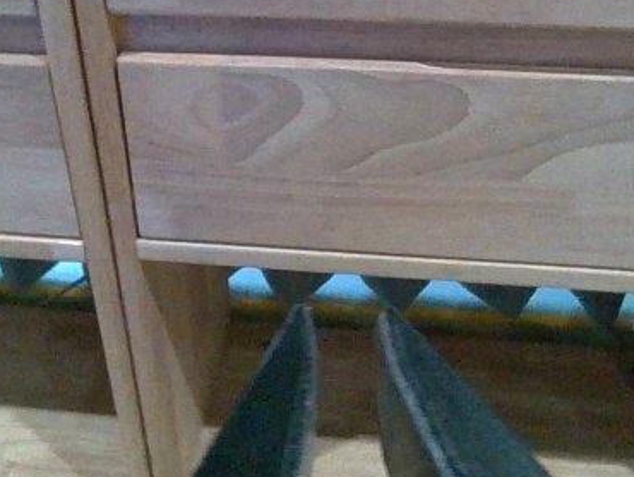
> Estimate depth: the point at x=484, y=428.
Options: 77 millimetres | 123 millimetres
77 millimetres
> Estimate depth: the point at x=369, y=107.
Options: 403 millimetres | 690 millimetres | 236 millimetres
403 millimetres
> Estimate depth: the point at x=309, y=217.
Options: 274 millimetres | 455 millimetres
455 millimetres
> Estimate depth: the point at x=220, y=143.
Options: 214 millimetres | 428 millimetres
428 millimetres
